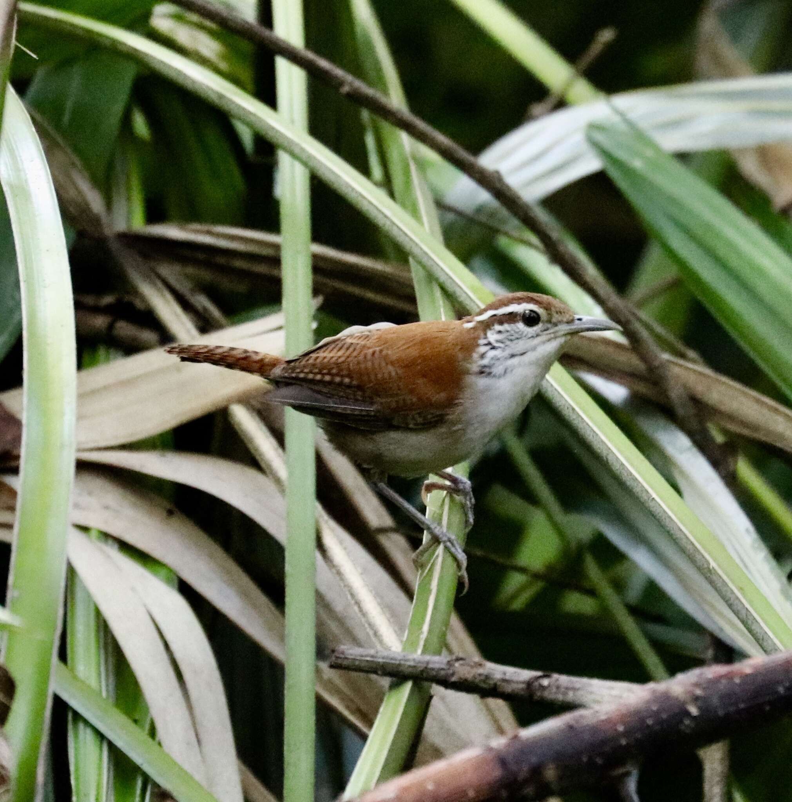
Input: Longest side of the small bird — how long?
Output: 5.5 inches
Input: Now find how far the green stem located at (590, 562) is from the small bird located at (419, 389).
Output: 3.6 inches
